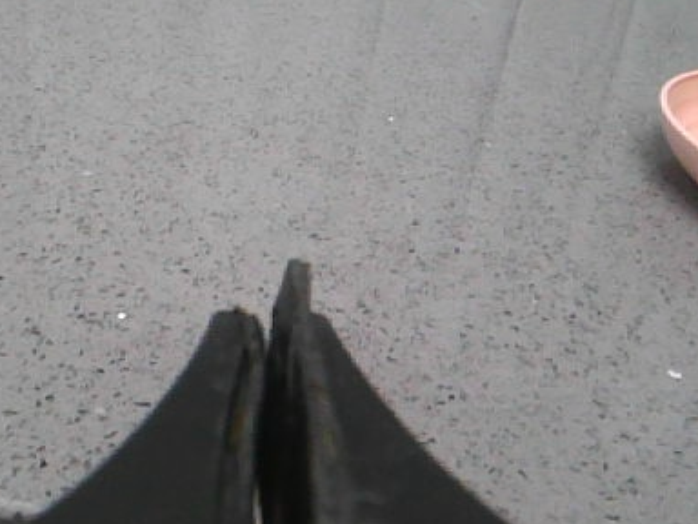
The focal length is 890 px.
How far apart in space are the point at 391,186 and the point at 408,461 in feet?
0.871

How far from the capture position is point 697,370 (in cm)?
27.3

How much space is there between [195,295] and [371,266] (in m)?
0.061

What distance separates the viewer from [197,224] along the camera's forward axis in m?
0.296

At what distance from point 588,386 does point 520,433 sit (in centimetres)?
3.3

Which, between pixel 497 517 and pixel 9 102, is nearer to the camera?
pixel 497 517

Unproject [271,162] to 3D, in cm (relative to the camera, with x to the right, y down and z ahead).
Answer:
(-3.0, -3.9, 34.6)

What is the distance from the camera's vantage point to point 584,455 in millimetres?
233

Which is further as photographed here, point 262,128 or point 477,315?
point 262,128

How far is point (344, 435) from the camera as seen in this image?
0.088 m

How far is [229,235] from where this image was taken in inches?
11.59

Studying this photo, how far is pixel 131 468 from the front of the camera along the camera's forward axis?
7.9 cm

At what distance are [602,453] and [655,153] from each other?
8.77 inches

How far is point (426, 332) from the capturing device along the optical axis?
0.873 ft

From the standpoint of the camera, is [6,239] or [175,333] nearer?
[175,333]

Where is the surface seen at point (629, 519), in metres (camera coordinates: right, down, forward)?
(0.064, 0.058, 0.218)

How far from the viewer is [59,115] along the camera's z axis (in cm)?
35.2

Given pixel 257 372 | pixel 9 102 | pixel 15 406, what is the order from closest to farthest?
pixel 257 372, pixel 15 406, pixel 9 102

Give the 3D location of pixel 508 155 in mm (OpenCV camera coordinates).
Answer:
(69, -46, 391)

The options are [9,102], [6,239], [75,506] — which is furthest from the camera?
[9,102]

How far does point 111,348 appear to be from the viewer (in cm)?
23.5

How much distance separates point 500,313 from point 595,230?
0.081 metres
